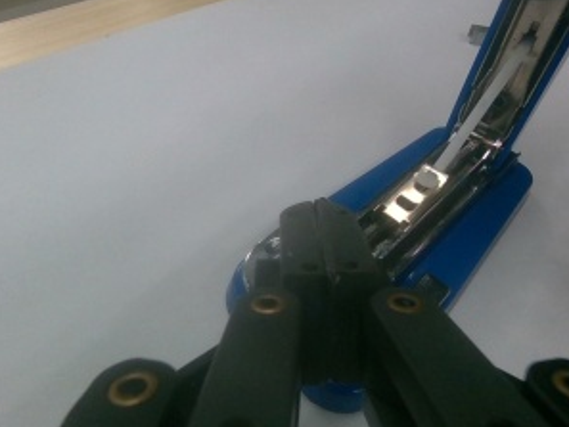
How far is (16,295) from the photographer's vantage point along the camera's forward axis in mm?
131

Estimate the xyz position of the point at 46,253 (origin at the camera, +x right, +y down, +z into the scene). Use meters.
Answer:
(-0.083, 0.014, 0.142)

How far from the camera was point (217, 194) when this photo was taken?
6.61 inches

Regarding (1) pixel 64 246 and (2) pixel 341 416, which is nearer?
(2) pixel 341 416

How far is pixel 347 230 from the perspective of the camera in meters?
0.09

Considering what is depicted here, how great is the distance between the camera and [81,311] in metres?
0.13

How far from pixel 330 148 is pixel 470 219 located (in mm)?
69

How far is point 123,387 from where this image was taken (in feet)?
0.19

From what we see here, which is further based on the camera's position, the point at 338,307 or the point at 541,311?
the point at 541,311

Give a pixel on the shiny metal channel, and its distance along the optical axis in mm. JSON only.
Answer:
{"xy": [430, 188], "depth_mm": 140}

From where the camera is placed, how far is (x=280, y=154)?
0.19 m

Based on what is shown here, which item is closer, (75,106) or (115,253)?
(115,253)

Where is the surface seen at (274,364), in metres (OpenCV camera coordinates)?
(-0.001, 0.021, 0.058)

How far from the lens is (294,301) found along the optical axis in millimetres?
73

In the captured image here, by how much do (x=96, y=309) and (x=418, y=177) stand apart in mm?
113

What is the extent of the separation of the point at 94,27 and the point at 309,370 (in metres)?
0.30

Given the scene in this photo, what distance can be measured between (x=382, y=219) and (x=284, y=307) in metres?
0.06

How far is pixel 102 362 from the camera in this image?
0.394 ft
